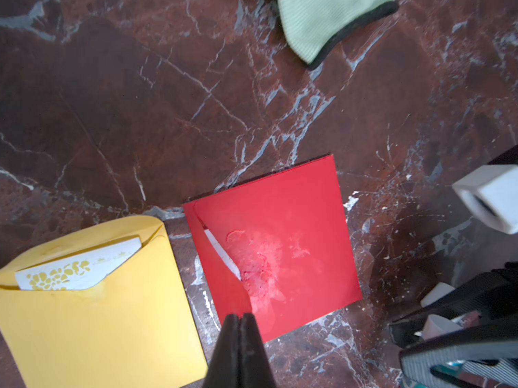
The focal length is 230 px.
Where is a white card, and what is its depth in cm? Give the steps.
Location: (76, 272)
Opposite edges: (76, 254), (86, 288)
Size in pixels = √((86 − 76)² + (288 − 254)²) = 35 px
Real size ≈ 2.1 cm
Depth = focal length × real size / size in pixels = 230 × 2.1 / 35 = 13.8 cm
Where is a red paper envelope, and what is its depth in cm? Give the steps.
Location: (276, 221)
Opposite edges: (257, 180), (304, 324)
Size in pixels = √((304 − 257)² + (324 − 180)²) = 151 px
Real size ≈ 10.9 cm
Depth = focal length × real size / size in pixels = 230 × 10.9 / 151 = 16.6 cm
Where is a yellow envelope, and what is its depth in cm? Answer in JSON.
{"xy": [108, 342], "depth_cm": 15.1}
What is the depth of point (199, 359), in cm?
16.3
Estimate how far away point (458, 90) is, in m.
0.179
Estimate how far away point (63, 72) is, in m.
0.132
